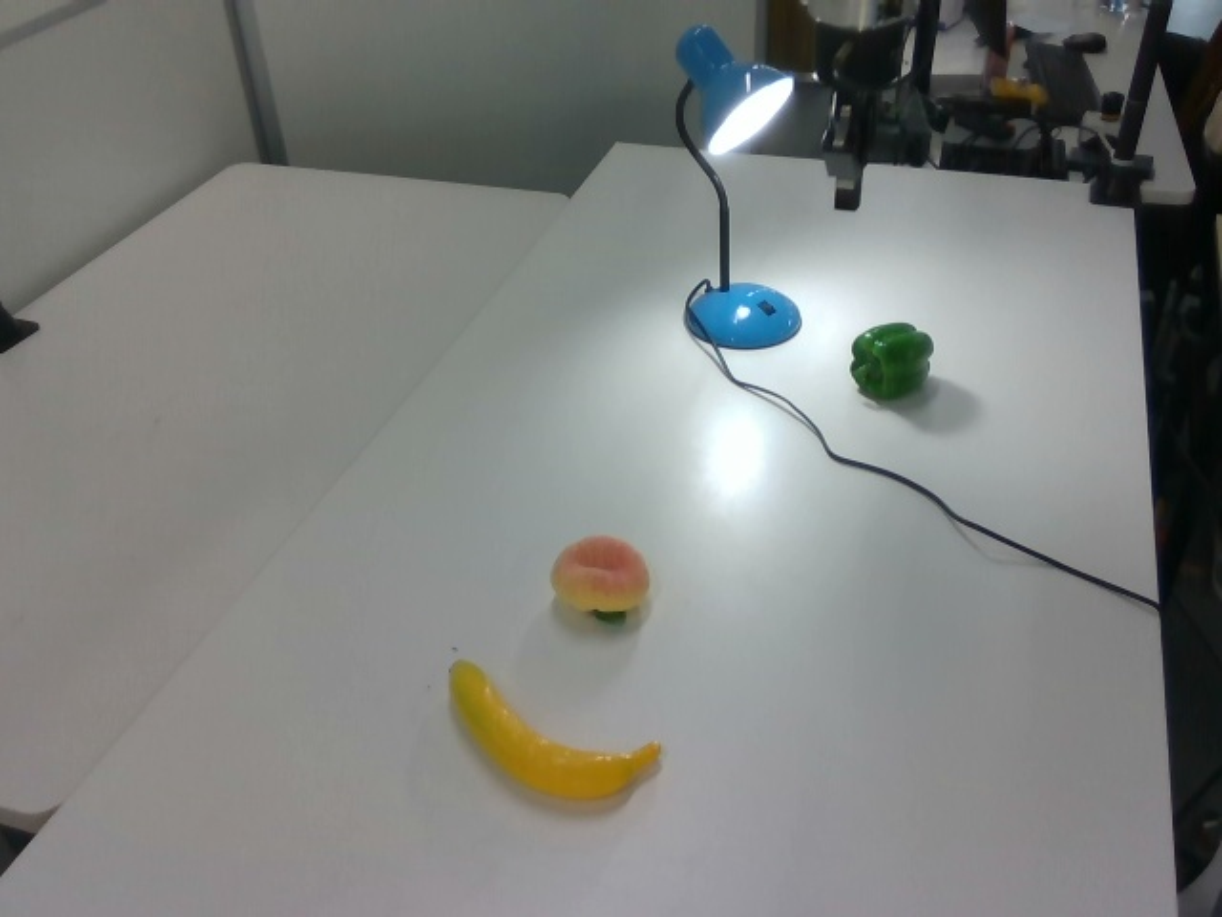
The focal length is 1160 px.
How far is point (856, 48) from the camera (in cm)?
96.1
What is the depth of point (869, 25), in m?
0.95
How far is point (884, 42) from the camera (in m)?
0.96
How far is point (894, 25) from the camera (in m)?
0.97
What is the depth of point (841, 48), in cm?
96.5
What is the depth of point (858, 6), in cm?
93.2
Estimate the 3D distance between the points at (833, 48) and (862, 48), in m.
0.02
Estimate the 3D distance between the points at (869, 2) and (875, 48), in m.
0.04
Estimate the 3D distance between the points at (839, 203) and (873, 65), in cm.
14.1
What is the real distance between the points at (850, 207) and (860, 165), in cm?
4.3
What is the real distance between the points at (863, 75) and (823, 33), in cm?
4.8
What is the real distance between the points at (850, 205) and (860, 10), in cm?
18.9
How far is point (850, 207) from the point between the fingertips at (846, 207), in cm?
1.7
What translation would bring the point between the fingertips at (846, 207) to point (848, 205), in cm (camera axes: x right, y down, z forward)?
-0.2, 0.2, -1.8
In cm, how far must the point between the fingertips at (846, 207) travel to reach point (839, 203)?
1.8
